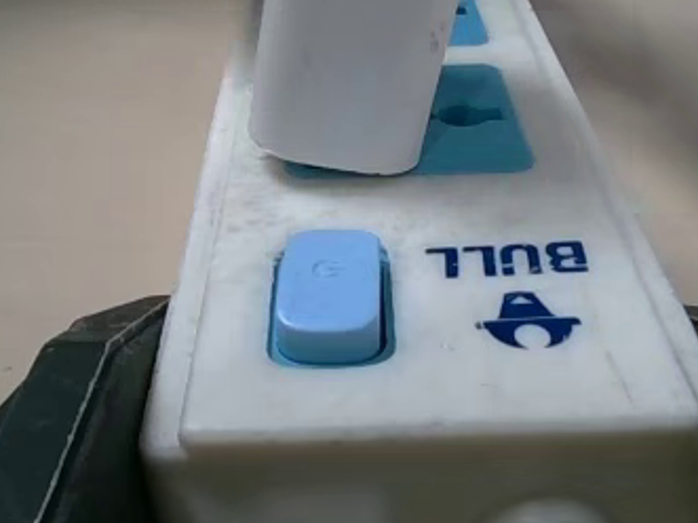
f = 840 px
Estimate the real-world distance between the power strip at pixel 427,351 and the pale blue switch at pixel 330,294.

0.4 in

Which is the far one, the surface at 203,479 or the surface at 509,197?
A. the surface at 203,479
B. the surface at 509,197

B

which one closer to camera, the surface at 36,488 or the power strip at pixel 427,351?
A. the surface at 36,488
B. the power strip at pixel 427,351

A

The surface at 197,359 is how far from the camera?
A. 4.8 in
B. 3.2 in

B

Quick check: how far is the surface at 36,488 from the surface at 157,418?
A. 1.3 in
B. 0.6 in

B

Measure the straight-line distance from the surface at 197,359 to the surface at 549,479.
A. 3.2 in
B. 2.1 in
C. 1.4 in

C

